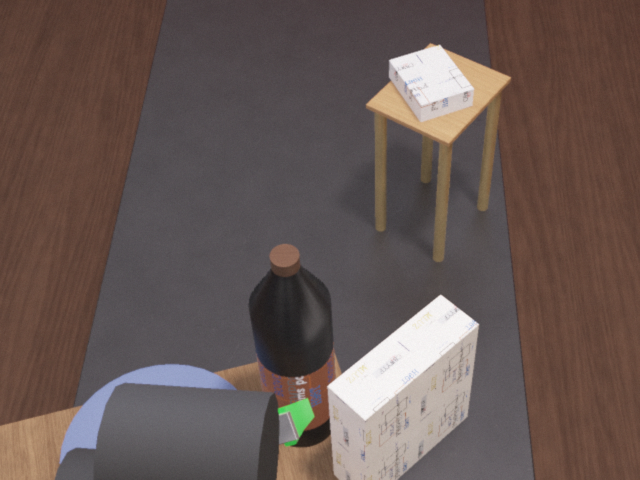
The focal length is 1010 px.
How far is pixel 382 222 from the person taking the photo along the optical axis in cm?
143.0

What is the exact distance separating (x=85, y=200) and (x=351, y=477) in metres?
1.837

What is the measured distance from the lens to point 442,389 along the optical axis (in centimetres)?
112.8

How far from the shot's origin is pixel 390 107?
125.9 cm

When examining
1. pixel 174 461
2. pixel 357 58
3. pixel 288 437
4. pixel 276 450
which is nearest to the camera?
pixel 174 461

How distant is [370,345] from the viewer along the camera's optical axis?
4.321 ft

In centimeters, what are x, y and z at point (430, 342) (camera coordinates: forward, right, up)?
(108.1, 11.8, -10.9)

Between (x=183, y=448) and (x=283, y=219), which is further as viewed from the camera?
(x=283, y=219)

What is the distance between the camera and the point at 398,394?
1047mm

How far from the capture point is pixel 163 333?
1345 millimetres

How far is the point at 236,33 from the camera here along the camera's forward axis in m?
1.754

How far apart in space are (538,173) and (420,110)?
1651 millimetres

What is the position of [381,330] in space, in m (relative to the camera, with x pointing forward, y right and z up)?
(1.332, 0.081, -0.119)

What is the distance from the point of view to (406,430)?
112.1 cm

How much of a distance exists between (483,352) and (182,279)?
423 millimetres

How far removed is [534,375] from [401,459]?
4.219ft

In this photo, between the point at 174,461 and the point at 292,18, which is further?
the point at 292,18
